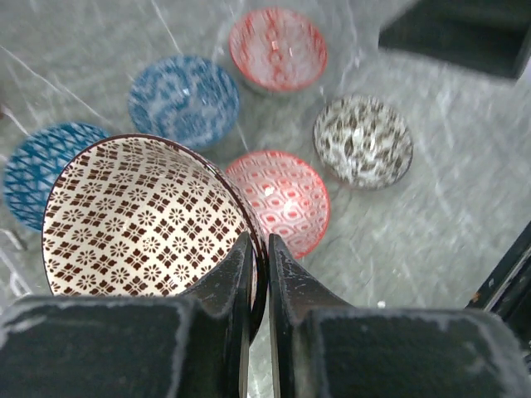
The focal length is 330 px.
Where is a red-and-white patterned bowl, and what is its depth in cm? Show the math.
Position in the image: (284, 190)
Edge pixels: (257, 152), (317, 243)
Size in the image = sqrt((317 - 257)^2 + (243 - 152)^2) = 109 px
Real size: about 11.3 cm
Distance = focal length * real size / size in the image = 330 * 11.3 / 109 = 34.2 cm
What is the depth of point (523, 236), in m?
0.413
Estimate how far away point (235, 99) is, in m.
0.363
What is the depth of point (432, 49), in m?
0.174
